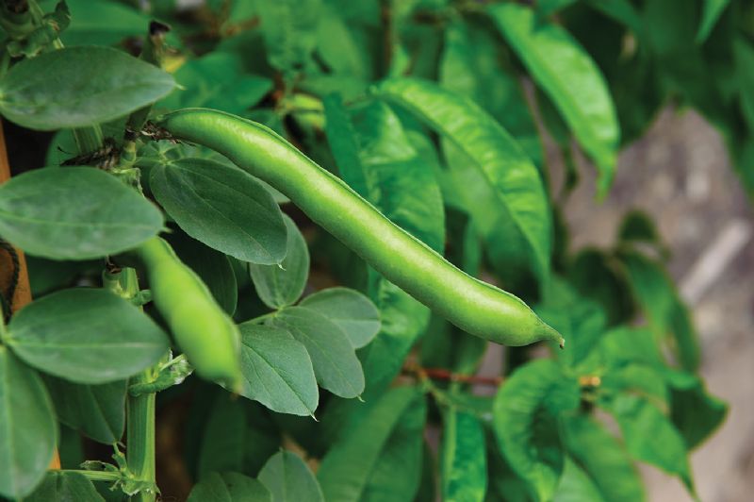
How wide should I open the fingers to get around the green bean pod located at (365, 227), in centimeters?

About 1.6 cm, judging by the image.

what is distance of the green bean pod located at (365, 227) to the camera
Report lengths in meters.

Approximately 0.409 m.

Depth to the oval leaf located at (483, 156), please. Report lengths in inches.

The camera is 21.9 in from the oval leaf located at (483, 156).

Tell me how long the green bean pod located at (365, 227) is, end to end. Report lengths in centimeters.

16.2 cm end to end.

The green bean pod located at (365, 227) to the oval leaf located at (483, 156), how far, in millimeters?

About 161 mm.

